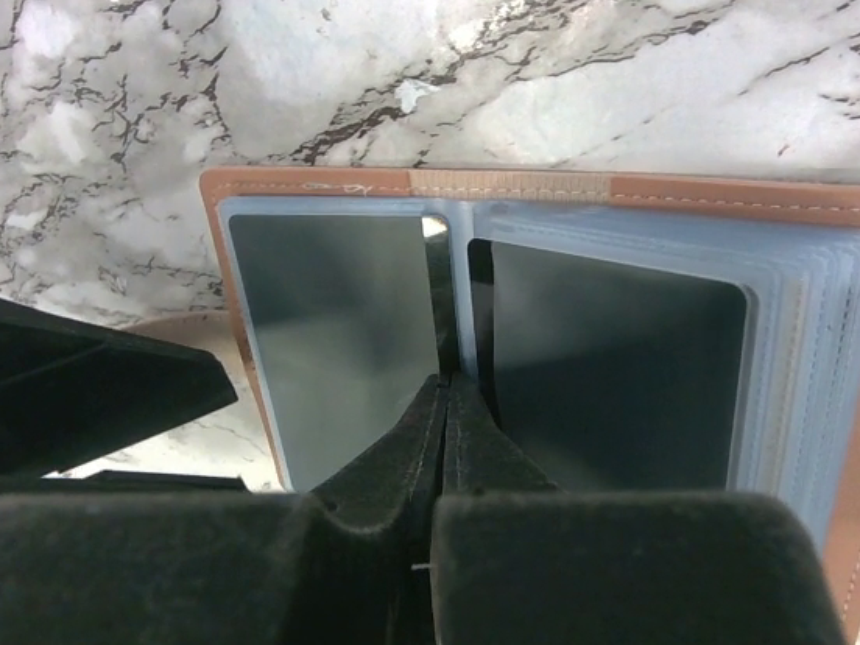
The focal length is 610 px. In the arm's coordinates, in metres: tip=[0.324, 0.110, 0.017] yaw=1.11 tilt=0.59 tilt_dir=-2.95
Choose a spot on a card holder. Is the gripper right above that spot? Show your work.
Card holder: at (824, 285)
Spot straight below the gripper: (462, 380)
Error right in the image ~ 0.073 m
Error up in the image ~ 0.040 m
Image right, in the arm's axes = (cos(yaw), sin(yaw)) = (cos(1.11), sin(1.11)) = (0.445, 0.896)
Image up, in the arm's axes = (-sin(yaw), cos(yaw)) = (-0.896, 0.445)
Move = error right * image right + error up * image up = 0.073 * (0.445, 0.896) + 0.040 * (-0.896, 0.445) = (-0.003, 0.083) m
New position = tip + move = (0.324, 0.110) + (-0.003, 0.083) = (0.321, 0.193) m
Length of the move = sqrt((-0.003)**2 + 0.083**2) = 0.083 m
Lined up (within 0.02 m)? 0.083 >= 0.02, so no
